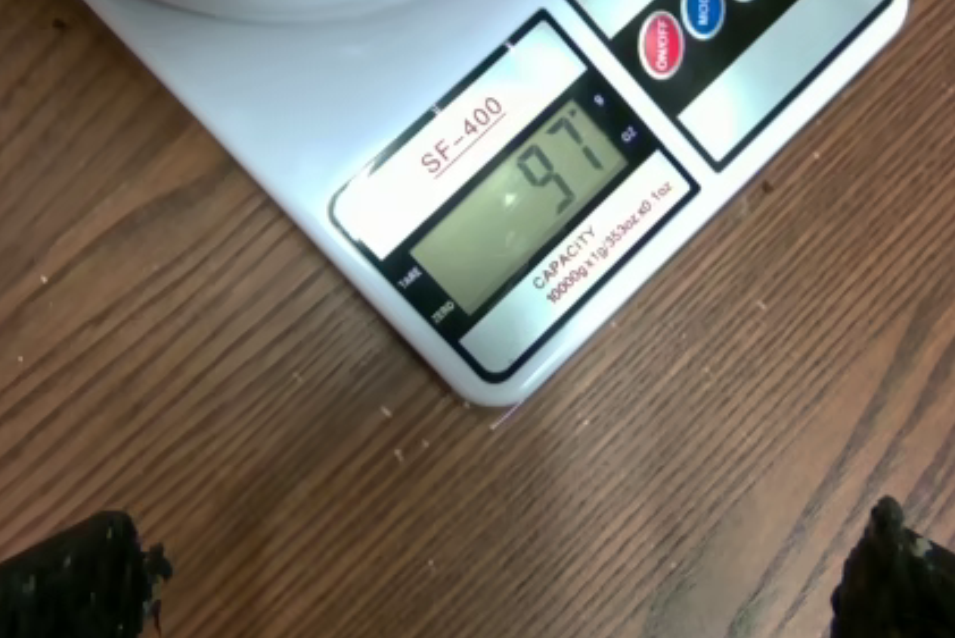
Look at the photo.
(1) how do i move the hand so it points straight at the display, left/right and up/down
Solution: Right: 9 mm and up: 22 mm.
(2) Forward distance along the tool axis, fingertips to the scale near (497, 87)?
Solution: 99 mm.
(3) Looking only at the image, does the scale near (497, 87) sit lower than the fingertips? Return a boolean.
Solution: False.
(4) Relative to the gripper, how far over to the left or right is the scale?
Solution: Left: 2 mm.
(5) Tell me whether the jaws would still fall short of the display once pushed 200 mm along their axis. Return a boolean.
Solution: False
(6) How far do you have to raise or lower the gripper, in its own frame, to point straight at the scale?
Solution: Up: 41 mm.
